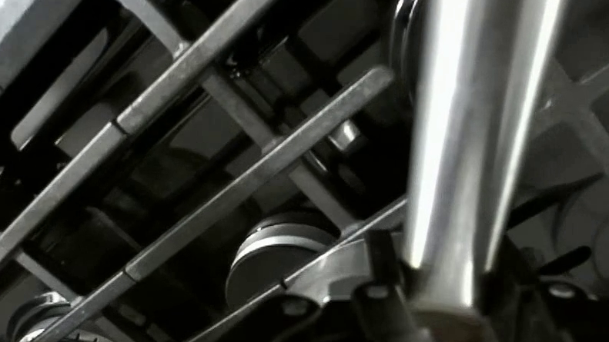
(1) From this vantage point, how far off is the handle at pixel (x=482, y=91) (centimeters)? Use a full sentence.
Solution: The estimated depth of the handle at pixel (x=482, y=91) from the camera is 11.5cm.
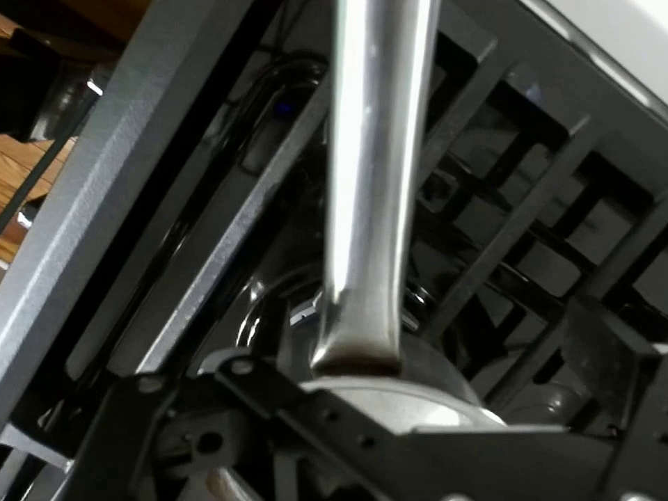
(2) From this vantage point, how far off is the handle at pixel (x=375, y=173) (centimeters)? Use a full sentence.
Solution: The estimated depth of the handle at pixel (x=375, y=173) from the camera is 14.9cm.
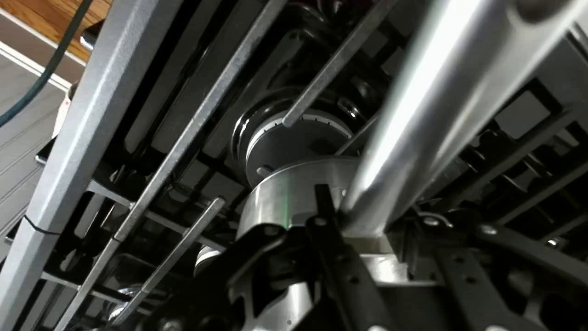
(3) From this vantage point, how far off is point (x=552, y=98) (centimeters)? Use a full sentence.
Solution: The estimated depth of point (x=552, y=98) from the camera is 23.6cm.
